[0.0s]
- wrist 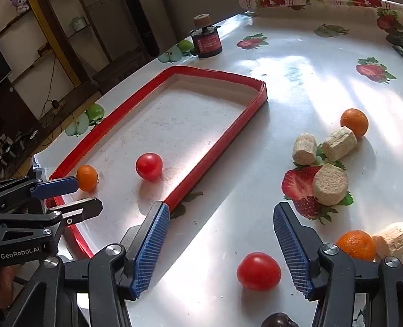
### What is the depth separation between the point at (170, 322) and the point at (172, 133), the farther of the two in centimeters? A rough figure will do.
15

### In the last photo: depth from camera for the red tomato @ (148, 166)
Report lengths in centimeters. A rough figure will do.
25

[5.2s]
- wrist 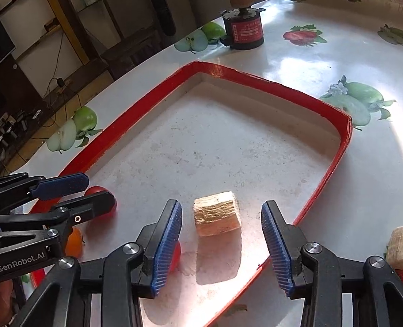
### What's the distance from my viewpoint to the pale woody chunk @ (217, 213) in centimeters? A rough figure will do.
15

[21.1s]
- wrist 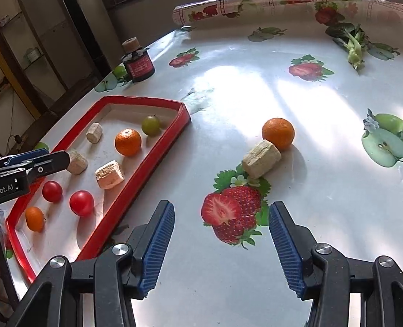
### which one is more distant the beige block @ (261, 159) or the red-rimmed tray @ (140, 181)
red-rimmed tray

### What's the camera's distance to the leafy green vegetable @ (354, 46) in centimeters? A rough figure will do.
29

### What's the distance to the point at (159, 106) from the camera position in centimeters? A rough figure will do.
32

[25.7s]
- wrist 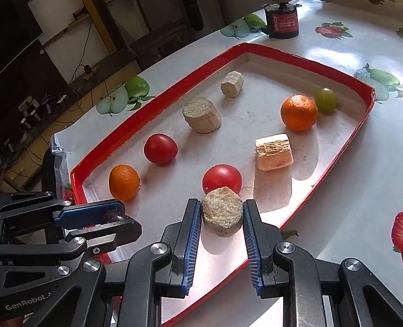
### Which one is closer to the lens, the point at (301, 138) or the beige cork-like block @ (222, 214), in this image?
beige cork-like block @ (222, 214)

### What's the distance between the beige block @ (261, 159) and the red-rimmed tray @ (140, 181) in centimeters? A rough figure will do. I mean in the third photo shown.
13

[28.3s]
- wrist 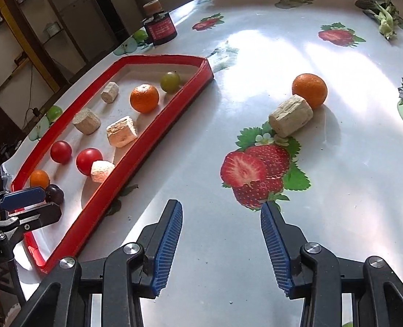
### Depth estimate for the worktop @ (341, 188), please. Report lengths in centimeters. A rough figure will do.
14

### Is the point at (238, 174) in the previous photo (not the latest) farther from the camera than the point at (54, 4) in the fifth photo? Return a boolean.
False

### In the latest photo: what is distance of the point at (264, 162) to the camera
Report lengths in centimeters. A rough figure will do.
18

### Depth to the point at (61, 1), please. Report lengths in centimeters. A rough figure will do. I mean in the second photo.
118

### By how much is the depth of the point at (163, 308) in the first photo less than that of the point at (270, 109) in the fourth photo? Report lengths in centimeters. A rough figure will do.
6

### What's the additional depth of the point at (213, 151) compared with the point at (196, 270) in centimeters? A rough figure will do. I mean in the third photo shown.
8

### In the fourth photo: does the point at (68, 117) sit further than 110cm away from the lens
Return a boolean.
True

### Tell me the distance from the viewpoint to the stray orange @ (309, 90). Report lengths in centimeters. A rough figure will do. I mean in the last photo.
17

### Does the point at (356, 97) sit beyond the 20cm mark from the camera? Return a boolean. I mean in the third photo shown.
True

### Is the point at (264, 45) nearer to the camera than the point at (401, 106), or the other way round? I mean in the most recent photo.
point at (401, 106)

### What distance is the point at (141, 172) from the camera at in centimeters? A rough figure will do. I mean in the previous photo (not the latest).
24

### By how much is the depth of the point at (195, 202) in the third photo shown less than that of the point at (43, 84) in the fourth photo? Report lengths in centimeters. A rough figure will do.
134

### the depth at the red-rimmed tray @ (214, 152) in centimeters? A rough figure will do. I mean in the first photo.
24

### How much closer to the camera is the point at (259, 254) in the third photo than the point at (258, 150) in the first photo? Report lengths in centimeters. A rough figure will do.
8

